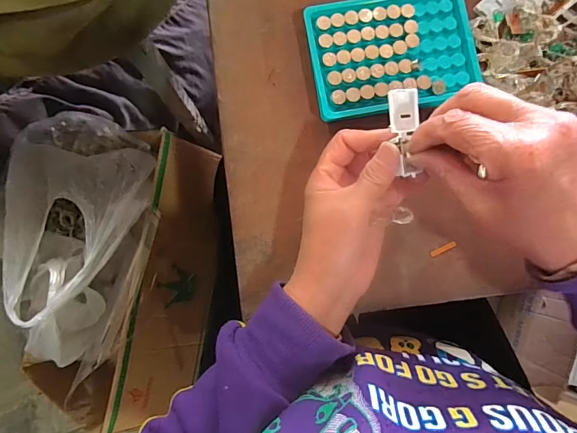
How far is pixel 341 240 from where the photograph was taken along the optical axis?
10.18 inches

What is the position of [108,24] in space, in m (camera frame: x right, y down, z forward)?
(-0.191, -0.203, 0.421)

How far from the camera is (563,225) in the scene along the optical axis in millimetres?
200

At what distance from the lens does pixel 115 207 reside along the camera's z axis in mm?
446

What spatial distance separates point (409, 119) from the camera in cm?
25.9

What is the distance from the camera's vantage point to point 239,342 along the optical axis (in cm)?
28.1

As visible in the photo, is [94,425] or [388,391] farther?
[94,425]

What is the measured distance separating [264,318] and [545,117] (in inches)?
8.11

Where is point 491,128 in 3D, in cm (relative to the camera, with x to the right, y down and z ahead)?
(10.4, -4.5, 20.1)

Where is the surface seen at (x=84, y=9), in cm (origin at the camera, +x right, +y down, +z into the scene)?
(-20.0, -20.2, 39.0)

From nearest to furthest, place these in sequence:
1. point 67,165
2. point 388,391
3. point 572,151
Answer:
point 572,151
point 388,391
point 67,165

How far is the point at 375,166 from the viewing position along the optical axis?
26.1 centimetres

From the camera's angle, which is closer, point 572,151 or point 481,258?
point 572,151

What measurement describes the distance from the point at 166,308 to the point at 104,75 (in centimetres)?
45.1

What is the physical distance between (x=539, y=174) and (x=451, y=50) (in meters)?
0.175

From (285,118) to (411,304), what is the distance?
0.604 ft

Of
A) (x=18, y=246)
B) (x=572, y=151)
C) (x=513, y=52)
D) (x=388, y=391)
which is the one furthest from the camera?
(x=18, y=246)

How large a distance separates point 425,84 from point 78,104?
673mm

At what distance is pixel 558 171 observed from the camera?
0.630 ft

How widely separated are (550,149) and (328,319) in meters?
0.167

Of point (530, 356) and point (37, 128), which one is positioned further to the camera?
point (530, 356)

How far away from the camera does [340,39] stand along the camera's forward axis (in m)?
0.317

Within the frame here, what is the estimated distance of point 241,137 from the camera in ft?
1.086
